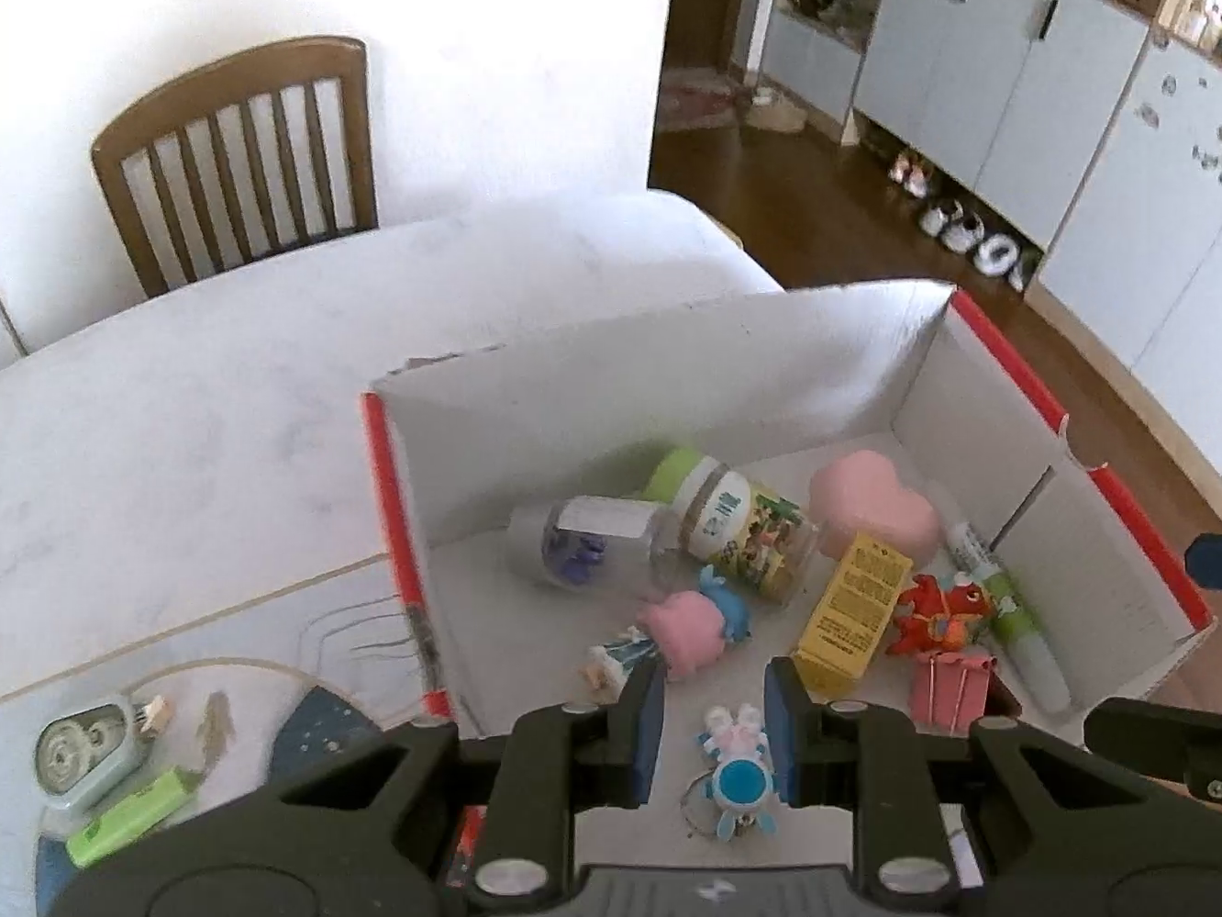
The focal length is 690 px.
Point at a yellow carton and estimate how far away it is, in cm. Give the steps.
Location: (852, 614)
Endpoints: (818, 605), (881, 637)
Size in pixels = √((881 − 818)² + (637 − 605)²) = 71 px
True size ≈ 3.1 cm
Depth = focal length × true size / size in pixels = 690 × 3.1 / 71 = 30.1 cm
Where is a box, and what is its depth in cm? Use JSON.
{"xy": [1135, 515], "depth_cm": 25.5}
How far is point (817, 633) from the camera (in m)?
0.285
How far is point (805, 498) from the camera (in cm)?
36.7
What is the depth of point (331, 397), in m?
0.360
